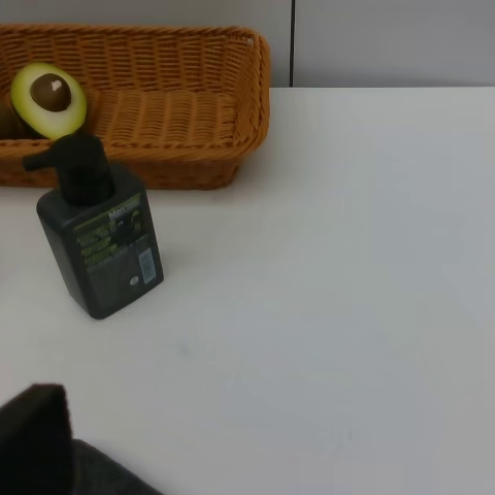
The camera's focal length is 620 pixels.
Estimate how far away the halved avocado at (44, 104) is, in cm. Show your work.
Actual span: about 6.1 cm
Endpoints: (26, 122), (72, 77)
Apparent span = sqrt((72 - 26)^2 + (122 - 77)^2) = 64 px
Distance from the camera = focal length * actual span / apparent span = 620 * 6.1 / 64 = 59.1 cm
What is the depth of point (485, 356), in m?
0.439
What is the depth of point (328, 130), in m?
0.618
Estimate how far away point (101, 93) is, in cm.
65.2
